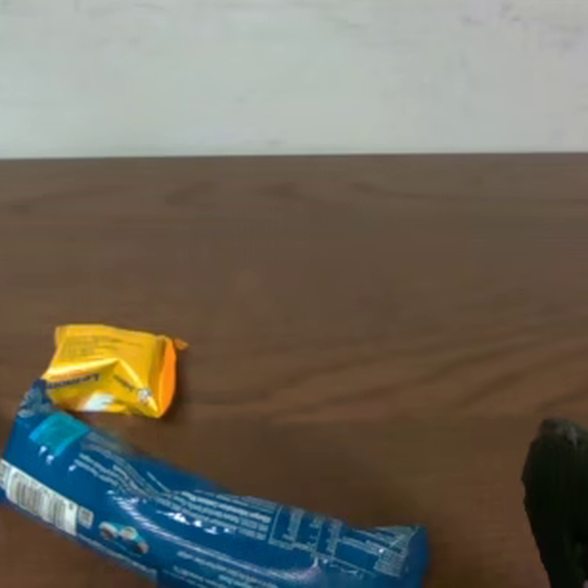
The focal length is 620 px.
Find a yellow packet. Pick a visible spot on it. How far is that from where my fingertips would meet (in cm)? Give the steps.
Where the fingertips would meet: pixel (219, 469), depth: about 9.5 cm
Yellow packet: pixel (108, 376), depth: about 30.8 cm
Ahead = object depth - fingertip depth = 30.8 - 9.5 = 21.3 cm
Right of the fingertips: about -5.5 cm
Down from the fingertips: about 3.2 cm
Straight-line distance = sqrt(ahead^2 + right^2 + down^2) = sqrt(21.3^2 + (-5.5)^2 + 3.2^2) = 22.2 cm
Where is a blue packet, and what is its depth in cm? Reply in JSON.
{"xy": [198, 537], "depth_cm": 22.2}
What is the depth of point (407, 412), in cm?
32.3
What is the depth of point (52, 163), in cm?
59.0
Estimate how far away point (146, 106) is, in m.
0.59
